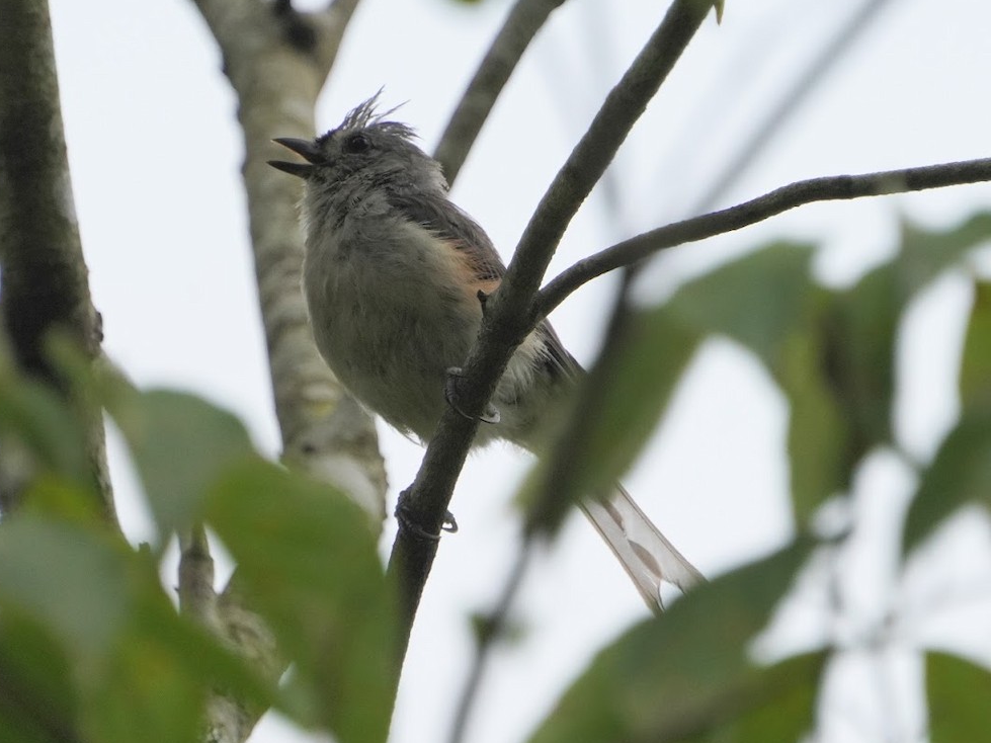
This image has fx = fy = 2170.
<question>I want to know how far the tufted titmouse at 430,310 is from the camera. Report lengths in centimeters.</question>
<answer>48.1 centimeters</answer>
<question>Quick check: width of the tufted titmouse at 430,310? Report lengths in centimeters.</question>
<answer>4.6 centimeters</answer>
